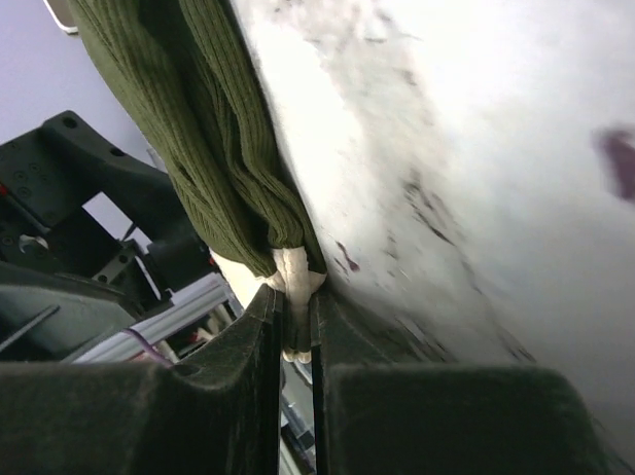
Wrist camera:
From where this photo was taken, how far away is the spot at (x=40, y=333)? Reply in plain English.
The spot at (x=40, y=333) sits 185 millimeters from the camera.
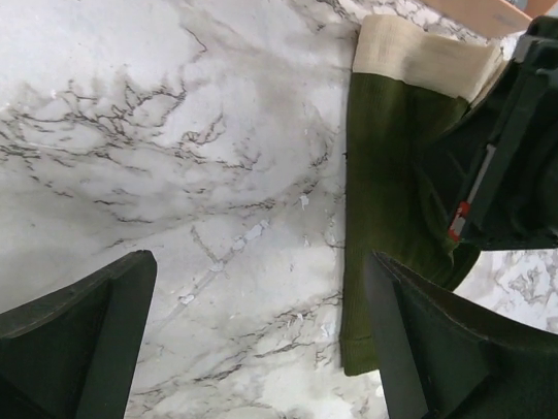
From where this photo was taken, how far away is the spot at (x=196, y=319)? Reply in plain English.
The spot at (x=196, y=319) sits 227 millimeters from the camera.
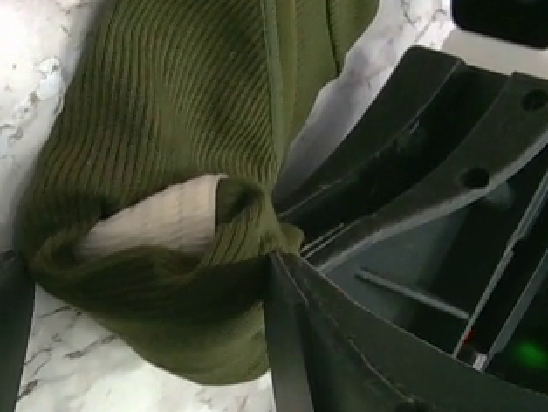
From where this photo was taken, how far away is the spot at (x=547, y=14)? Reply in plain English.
The spot at (x=547, y=14) sits 243 millimeters from the camera.
